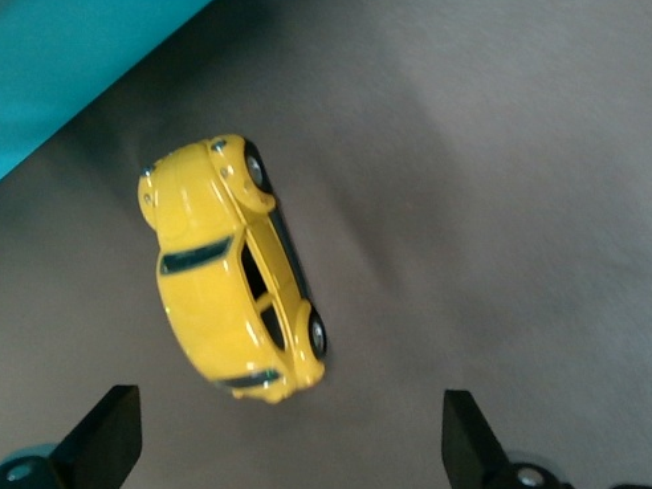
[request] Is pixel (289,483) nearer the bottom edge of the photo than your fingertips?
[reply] yes
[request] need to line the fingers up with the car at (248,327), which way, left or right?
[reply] left
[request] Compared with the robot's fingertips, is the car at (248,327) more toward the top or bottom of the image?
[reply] top
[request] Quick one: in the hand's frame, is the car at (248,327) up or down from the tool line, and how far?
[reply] 2.5 cm up
